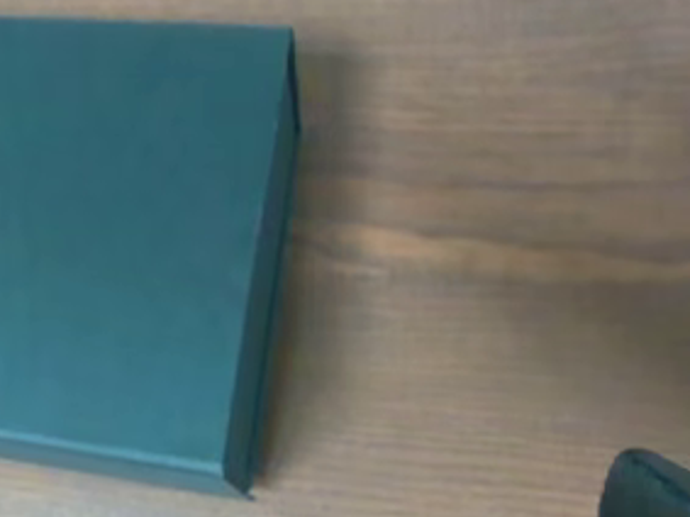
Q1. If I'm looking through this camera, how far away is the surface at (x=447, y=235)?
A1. About 38.1 cm.

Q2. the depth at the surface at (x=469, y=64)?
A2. About 41.5 cm.

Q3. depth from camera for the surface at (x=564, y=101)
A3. About 40.7 cm.

